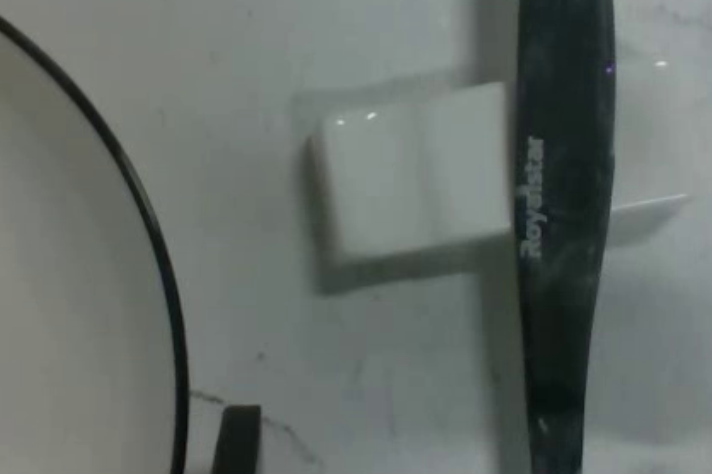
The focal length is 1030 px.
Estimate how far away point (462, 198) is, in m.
0.20
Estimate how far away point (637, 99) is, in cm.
20.4
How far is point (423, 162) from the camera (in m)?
0.20
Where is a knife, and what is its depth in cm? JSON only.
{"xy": [562, 169], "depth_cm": 19.9}
